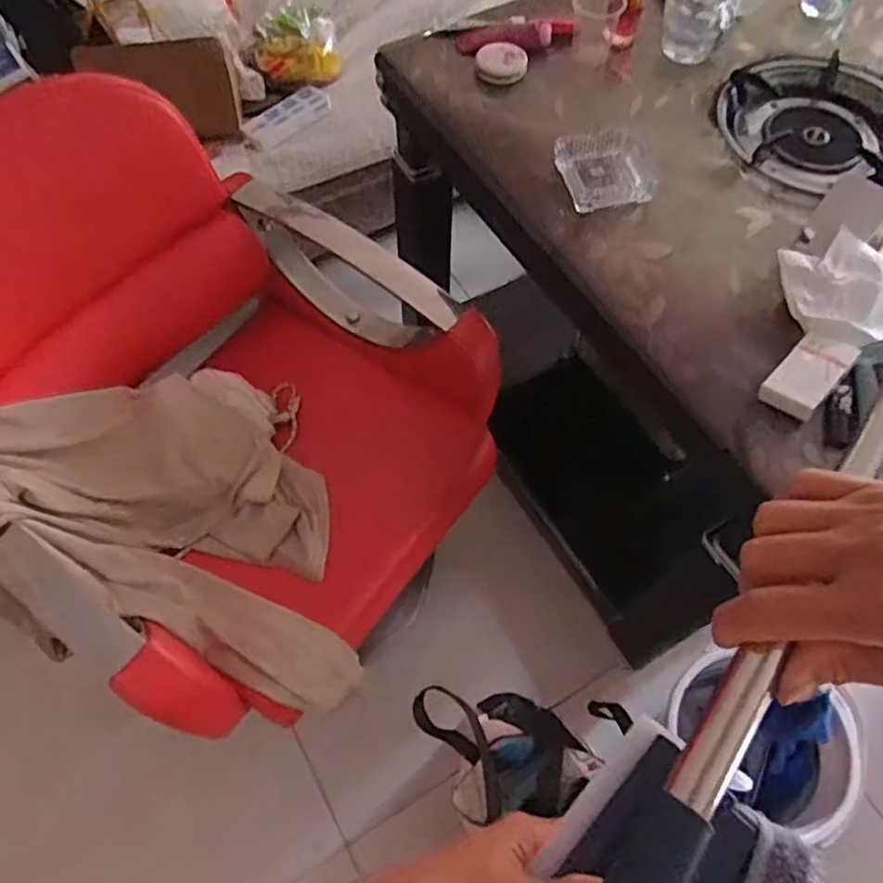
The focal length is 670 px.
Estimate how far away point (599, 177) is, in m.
0.83
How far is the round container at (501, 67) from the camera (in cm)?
94.3
